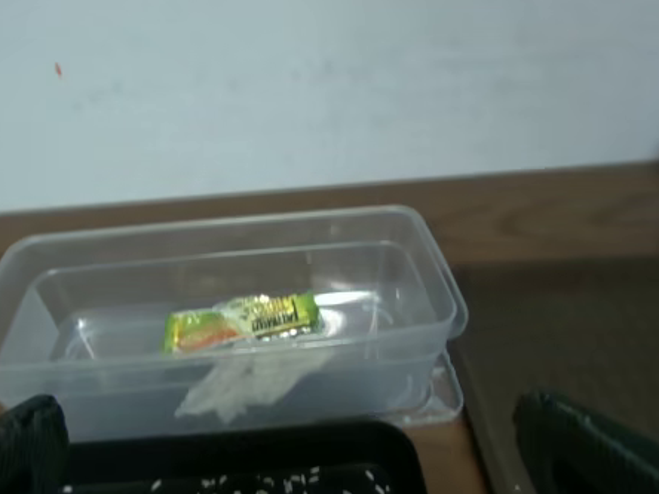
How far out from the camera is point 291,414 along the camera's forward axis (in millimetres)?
339

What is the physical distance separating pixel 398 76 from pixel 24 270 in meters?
0.414

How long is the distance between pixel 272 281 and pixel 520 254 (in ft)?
0.856

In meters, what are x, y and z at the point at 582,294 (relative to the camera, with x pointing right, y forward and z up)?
(0.232, 0.465, -0.044)

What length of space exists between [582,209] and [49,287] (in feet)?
1.830

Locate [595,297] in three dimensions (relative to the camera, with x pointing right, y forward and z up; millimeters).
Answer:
(243, 462, -46)

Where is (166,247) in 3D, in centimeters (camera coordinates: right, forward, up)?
(-13.2, 38.2, 0.0)

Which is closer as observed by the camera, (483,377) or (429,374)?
(429,374)

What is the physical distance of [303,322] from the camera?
0.410 metres

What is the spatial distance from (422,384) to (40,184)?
0.491 meters

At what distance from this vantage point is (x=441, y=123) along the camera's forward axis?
0.578 meters

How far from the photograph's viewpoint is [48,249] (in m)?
0.361

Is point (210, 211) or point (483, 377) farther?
point (210, 211)

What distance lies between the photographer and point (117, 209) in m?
0.571

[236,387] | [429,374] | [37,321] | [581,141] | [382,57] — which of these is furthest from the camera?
[581,141]

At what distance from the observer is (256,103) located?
0.529m

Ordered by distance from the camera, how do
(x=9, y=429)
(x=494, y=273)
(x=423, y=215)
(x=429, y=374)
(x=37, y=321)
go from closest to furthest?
(x=9, y=429) → (x=429, y=374) → (x=37, y=321) → (x=494, y=273) → (x=423, y=215)

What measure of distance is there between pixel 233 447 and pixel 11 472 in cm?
25.1

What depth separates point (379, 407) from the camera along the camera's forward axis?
35.4cm

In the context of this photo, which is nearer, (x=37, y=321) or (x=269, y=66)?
(x=37, y=321)

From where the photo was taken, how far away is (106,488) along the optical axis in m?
0.314

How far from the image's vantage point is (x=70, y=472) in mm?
307

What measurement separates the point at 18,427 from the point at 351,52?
498 mm
